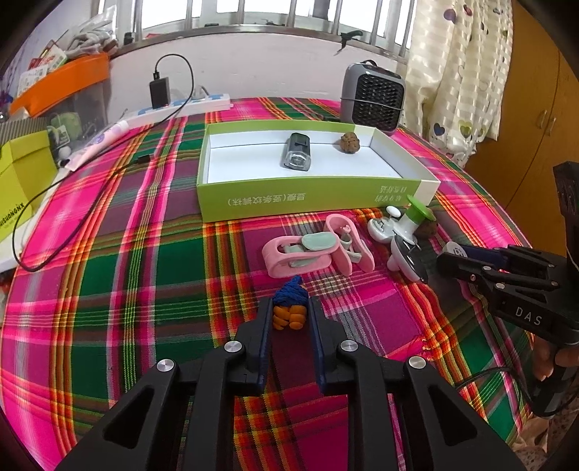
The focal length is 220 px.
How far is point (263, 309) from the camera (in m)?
0.105
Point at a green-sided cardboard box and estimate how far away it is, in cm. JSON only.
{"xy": [358, 179], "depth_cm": 17.1}
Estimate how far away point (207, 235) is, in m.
0.162
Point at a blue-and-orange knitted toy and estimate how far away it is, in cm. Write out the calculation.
Pixel: (290, 300)
Opposite edges: (290, 280), (290, 328)
Apparent size = 328 - 280 = 48 px
True size ~ 2.7 cm
Depth = focal length * true size / apparent size = 220 * 2.7 / 48 = 12.4 cm
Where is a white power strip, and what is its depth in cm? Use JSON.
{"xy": [143, 116], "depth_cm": 32.6}
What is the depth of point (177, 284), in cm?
13.3
